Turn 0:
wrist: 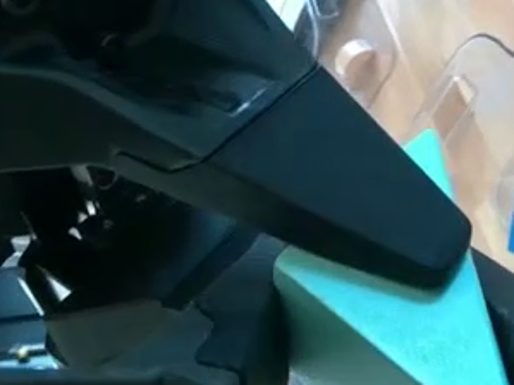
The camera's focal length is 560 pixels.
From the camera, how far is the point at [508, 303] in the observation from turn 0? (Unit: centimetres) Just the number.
7.4
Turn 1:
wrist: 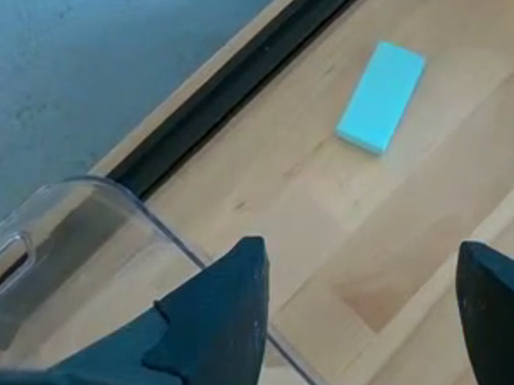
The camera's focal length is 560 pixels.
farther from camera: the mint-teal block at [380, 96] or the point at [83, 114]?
point at [83, 114]
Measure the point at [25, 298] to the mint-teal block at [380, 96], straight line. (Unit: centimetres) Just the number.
23.0
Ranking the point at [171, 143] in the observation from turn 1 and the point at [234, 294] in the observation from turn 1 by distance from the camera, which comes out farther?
point at [171, 143] in the observation from turn 1
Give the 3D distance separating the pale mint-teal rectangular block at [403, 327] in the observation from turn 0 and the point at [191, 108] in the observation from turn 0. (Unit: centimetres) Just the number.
4.2
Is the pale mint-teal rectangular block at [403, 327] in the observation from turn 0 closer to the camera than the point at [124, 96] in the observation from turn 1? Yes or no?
yes
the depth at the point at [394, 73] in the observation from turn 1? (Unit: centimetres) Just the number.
31.5
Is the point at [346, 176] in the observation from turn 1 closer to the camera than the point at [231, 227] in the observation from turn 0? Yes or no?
no
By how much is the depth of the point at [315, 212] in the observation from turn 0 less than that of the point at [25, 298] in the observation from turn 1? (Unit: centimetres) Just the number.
25.1
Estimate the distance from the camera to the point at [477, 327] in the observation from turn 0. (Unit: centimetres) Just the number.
6.9
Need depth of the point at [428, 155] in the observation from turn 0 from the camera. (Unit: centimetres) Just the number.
9.3
